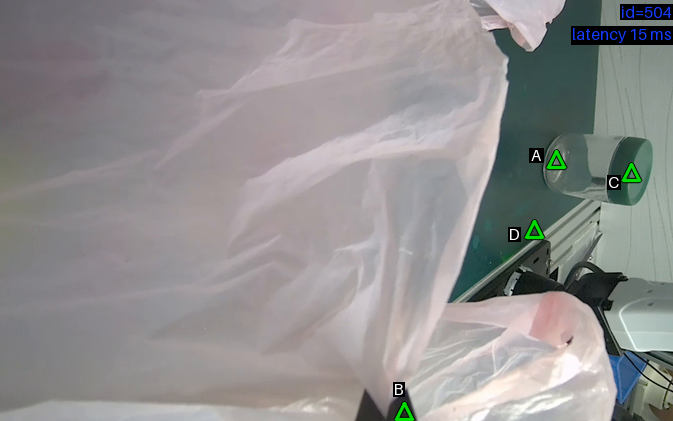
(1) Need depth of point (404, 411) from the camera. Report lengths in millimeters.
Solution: 81 millimeters.
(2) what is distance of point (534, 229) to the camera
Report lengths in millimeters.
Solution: 484 millimeters.
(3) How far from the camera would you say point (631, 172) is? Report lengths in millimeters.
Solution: 366 millimeters.
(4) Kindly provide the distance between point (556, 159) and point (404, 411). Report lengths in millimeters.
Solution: 486 millimeters.
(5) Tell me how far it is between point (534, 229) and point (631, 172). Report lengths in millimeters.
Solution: 148 millimeters.
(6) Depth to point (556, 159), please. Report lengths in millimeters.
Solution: 447 millimeters.
